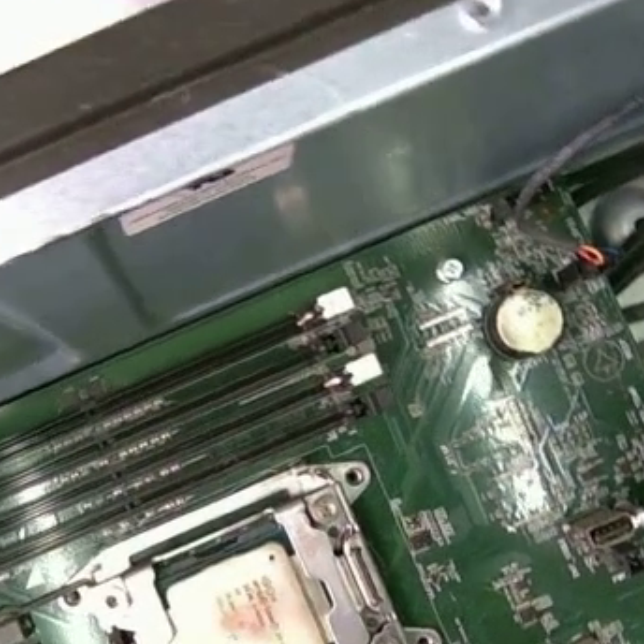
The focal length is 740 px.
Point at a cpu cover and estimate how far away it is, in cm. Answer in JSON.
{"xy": [356, 581], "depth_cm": 22.1}
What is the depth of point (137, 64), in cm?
7.8
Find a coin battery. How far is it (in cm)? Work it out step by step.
Pixel: (525, 319)
Edges: (485, 322), (564, 322)
Apparent size = 564 - 485 = 79 px
Real size ≈ 2.3 cm
Distance from the camera = focal length * real size / apparent size = 740 * 2.3 / 79 = 21.5 cm
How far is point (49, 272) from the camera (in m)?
0.125
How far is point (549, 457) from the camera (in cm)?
22.7
